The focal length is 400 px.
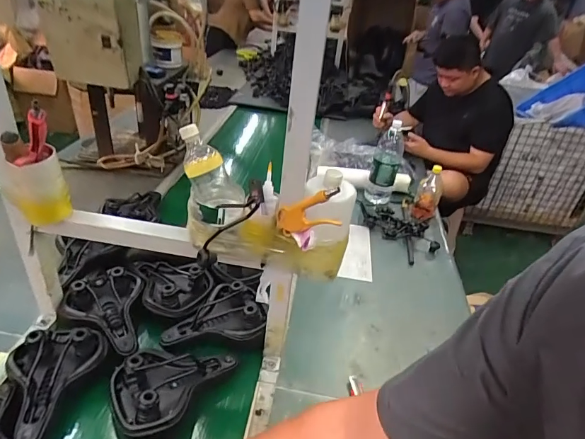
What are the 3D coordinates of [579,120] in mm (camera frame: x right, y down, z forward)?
(1623, -561, 2282)

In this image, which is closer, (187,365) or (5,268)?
(187,365)

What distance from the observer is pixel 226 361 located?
0.889 metres

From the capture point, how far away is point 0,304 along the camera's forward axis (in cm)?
100.5

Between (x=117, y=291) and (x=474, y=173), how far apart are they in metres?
1.684

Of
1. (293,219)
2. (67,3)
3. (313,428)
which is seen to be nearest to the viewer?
(313,428)

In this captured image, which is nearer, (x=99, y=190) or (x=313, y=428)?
(x=313, y=428)

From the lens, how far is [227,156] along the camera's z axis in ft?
9.163

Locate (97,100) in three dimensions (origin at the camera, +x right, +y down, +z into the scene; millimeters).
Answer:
(-741, -450, 1542)

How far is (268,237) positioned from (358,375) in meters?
0.426

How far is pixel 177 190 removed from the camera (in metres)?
1.506

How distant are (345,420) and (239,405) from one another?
2.785ft

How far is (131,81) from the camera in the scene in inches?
58.01

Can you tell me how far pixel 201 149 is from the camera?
2.406 feet

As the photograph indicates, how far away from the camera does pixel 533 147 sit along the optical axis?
239.2cm

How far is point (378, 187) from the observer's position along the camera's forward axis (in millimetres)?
1598

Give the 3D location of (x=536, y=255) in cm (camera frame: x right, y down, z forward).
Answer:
(153.5, 22.6, 253.9)

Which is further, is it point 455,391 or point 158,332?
point 158,332

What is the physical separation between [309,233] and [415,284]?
2.040ft

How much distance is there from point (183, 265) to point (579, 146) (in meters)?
2.382

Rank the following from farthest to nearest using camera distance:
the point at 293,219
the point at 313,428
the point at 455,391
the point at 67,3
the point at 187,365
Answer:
the point at 67,3, the point at 187,365, the point at 293,219, the point at 313,428, the point at 455,391

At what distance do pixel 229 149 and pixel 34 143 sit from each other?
202.0 cm

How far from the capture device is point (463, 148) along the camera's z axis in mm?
2012
